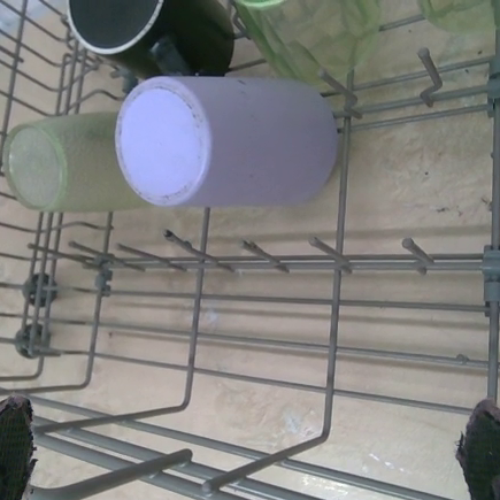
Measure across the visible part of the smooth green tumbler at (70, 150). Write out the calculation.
True size: about 6.2 cm
Opposite edges: (66, 117), (79, 211)
Size in the image = sqrt((79 - 66)^2 + (211 - 117)^2) = 95 px
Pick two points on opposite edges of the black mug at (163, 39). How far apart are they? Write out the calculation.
True size: about 11.6 cm
Opposite edges: (78, 39), (233, 39)
Size in the image = 233 - 78 = 155 px
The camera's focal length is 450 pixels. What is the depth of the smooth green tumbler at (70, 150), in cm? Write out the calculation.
Depth = focal length * true size / size in the image = 450 * 6.2 / 95 = 29.4 cm
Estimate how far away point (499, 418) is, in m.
0.080
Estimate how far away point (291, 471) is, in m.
0.315
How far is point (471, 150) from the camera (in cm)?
29.0
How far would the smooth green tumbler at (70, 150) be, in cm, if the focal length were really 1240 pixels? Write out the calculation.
Depth = focal length * true size / size in the image = 1240 * 6.2 / 95 = 80.9 cm
